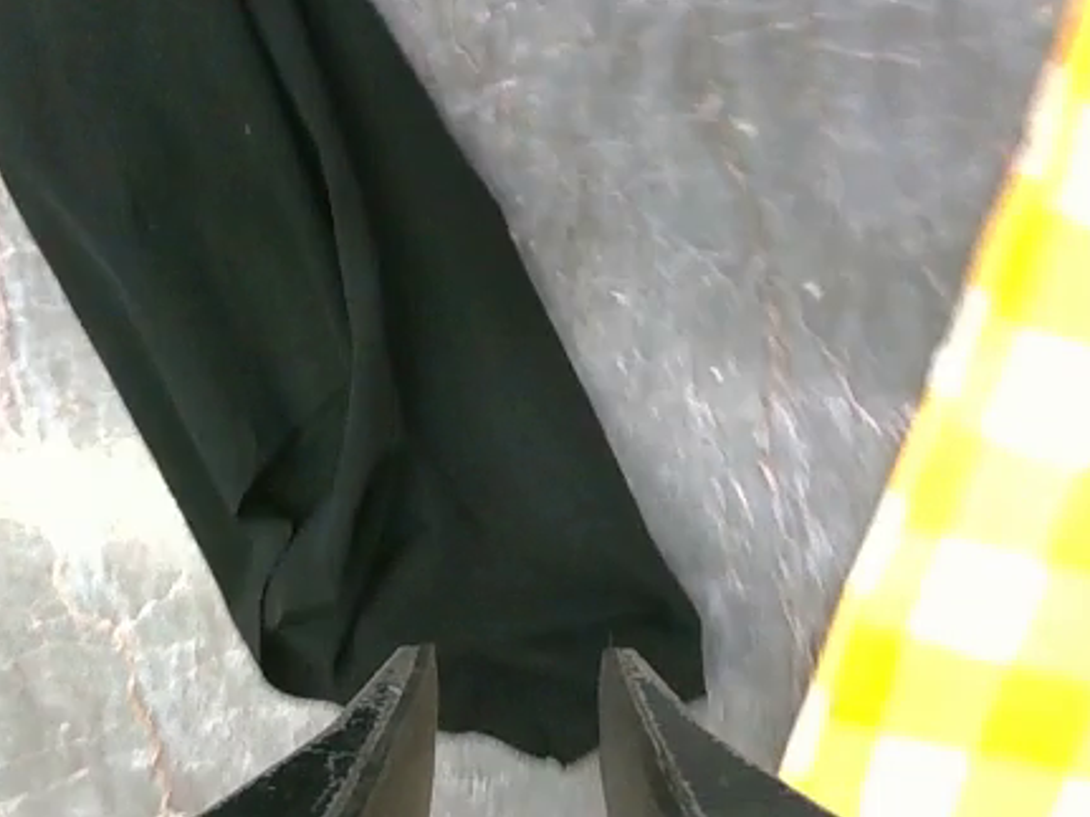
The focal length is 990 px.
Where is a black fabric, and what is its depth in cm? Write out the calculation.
Location: (269, 233)
Opposite edges: (139, 427), (506, 234)
Apparent size = √((506 − 139)² + (427 − 234)²) = 415 px
True size ≈ 9.8 cm
Distance = focal length × true size / apparent size = 990 × 9.8 / 415 = 23.4 cm
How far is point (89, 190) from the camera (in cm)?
22.4
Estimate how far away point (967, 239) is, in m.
0.227
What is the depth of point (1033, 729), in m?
0.244
